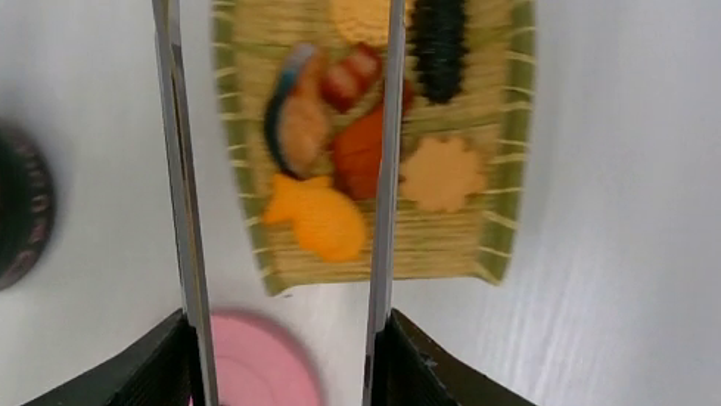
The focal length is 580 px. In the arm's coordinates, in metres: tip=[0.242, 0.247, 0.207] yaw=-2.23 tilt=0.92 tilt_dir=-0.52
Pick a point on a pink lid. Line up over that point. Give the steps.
Pink lid: at (272, 402)
Going straight down, the gripper lands at: (345, 284)
Error right in the image ≈ -0.040 m
Error up in the image ≈ -0.068 m
Image right, in the arm's axes = (cos(yaw), sin(yaw)) = (cos(-2.23), sin(-2.23)) = (-0.612, -0.790)
Image up, in the arm's axes = (-sin(yaw), cos(yaw)) = (0.790, -0.612)
Move = error right * image right + error up * image up = -0.040 * (-0.612, -0.790) + (-0.068) * (0.790, -0.612) = (-0.029, 0.073) m
Goal = tip + move = (0.242, 0.247) + (-0.029, 0.073) = (0.213, 0.320) m
Length of the move = sqrt((-0.029)^2 + 0.073^2) = 0.079 m
Lined up already (within 0.02 m)? 0.079 >= 0.02, so no
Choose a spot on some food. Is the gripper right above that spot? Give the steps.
Food: at (326, 219)
Going straight down, the gripper lands at: (345, 284)
Error right in the image ≈ -0.006 m
Error up in the image ≈ 0.036 m
Image right, in the arm's axes = (cos(yaw), sin(yaw)) = (cos(-2.23), sin(-2.23)) = (-0.612, -0.790)
Image up, in the arm's axes = (-sin(yaw), cos(yaw)) = (0.790, -0.612)
Move = error right * image right + error up * image up = -0.006 * (-0.612, -0.790) + 0.036 * (0.790, -0.612) = (0.032, -0.017) m
Goal = tip + move = (0.242, 0.247) + (0.032, -0.017) = (0.274, 0.230) m
Length of the move = sqrt(0.032^2 + (-0.017)^2) = 0.036 m
Lined up (within 0.02 m)? 0.036 >= 0.02, so no
